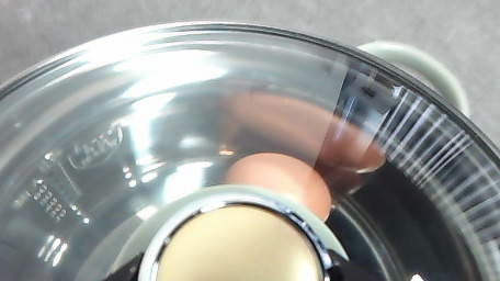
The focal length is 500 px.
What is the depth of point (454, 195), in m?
0.212
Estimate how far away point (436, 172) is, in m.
0.216
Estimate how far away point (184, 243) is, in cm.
11.1
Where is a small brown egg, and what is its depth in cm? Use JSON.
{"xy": [285, 181], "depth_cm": 21.8}
